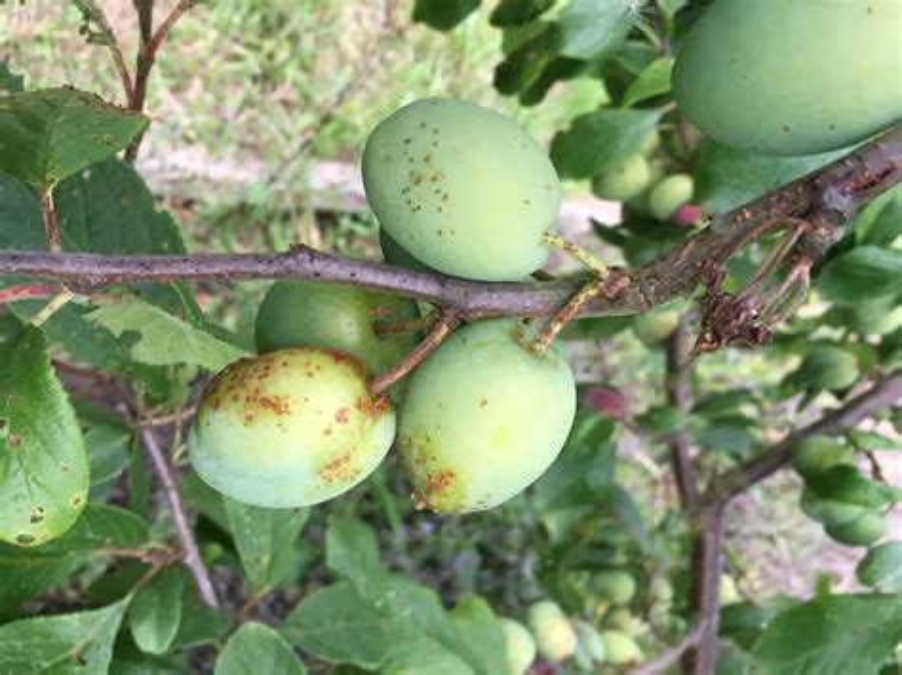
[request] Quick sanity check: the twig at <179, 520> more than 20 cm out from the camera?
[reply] Yep
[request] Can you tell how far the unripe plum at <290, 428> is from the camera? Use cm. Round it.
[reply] Maybe 29 cm.
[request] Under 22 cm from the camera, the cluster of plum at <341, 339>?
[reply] Nope
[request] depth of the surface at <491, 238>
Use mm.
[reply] That's 297 mm.
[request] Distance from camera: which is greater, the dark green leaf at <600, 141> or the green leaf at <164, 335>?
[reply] The dark green leaf, I'd say.
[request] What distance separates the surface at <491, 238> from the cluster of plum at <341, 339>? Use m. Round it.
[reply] That's roughly 0.04 m.
